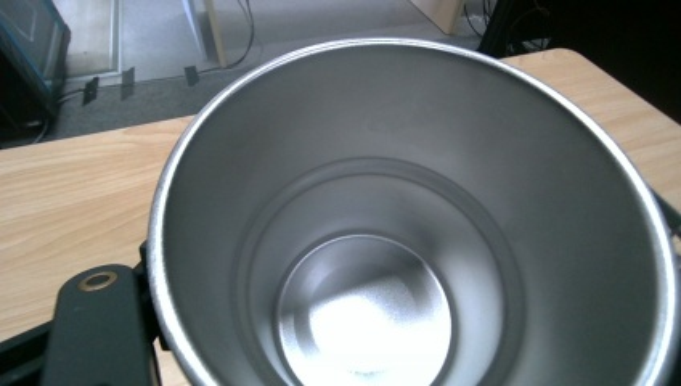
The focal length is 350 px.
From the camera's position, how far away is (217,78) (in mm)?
1448

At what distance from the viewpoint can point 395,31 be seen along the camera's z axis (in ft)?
5.700

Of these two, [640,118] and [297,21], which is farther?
[297,21]

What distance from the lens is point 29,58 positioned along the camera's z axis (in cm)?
119.5

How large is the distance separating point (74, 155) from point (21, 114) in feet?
3.895

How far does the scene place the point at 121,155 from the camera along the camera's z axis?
0.332 meters

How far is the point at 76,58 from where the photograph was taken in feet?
4.895

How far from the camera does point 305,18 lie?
69.03 inches

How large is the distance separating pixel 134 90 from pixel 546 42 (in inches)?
61.49

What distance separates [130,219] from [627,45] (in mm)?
1274

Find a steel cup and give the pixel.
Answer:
[418, 217]

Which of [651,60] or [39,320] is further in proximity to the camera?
[651,60]

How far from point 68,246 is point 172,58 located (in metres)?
1.494

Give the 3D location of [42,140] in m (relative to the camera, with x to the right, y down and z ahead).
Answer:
(-1.033, -0.182, 1.197)

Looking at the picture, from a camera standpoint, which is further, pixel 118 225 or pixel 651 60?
pixel 651 60

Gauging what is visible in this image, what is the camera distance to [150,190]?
0.308m

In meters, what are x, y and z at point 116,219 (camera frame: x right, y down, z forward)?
(-0.187, 0.022, 0.288)

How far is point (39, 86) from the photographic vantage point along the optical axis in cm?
120.4
